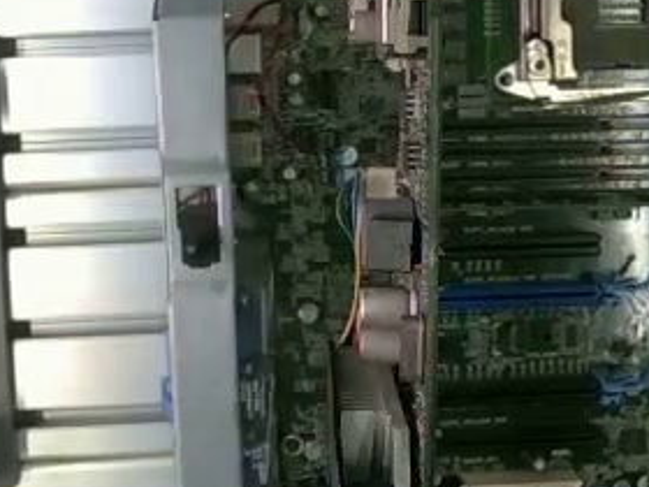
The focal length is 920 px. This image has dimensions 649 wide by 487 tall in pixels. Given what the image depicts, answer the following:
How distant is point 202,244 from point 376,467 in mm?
97

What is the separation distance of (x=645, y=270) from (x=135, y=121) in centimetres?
22.1

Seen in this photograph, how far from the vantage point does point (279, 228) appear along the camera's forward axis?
0.371m

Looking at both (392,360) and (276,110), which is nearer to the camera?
(392,360)

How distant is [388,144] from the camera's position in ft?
1.203

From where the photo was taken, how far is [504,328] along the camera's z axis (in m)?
0.379

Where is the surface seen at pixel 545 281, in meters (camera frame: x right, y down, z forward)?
(0.091, 0.016, 0.375)

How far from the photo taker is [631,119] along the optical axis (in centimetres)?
36.8

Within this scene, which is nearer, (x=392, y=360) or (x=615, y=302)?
(x=392, y=360)

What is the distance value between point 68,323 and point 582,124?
23.2cm

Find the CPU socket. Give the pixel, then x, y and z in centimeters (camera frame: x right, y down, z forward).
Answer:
[615,5], at (11.6, -9.5, 36.1)

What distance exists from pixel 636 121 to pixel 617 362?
0.101 m

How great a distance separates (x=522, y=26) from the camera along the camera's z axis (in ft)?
1.179

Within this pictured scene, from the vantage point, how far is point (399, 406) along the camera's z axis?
0.461 feet

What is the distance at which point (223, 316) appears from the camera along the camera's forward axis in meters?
0.223

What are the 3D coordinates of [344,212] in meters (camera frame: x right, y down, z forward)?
(0.008, -0.013, 0.371)

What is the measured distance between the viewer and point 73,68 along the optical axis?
38.0cm
